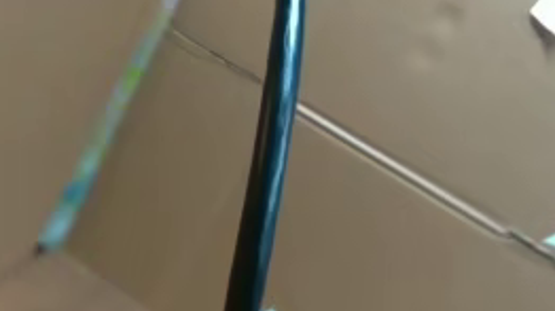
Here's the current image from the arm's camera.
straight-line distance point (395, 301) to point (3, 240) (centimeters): 59.0
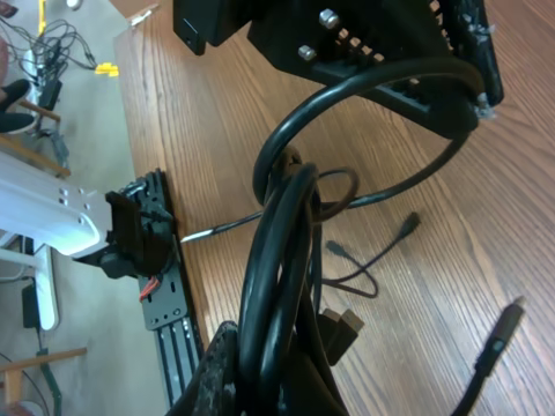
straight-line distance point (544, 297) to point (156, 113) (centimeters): 63.6
